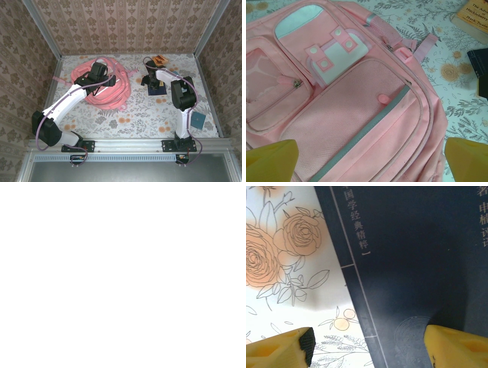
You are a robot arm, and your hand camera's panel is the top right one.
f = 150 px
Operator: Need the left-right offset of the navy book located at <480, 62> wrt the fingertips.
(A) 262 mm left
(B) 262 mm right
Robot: B
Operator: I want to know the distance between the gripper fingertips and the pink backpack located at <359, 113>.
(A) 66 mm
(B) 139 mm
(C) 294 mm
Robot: B
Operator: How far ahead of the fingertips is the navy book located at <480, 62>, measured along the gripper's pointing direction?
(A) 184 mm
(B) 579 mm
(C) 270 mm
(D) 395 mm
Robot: C
